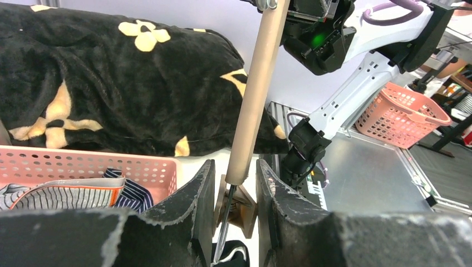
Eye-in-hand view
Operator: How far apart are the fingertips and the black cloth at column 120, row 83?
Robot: approximately 14 inches
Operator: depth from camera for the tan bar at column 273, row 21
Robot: approximately 5 inches
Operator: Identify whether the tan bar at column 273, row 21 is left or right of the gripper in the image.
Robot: right
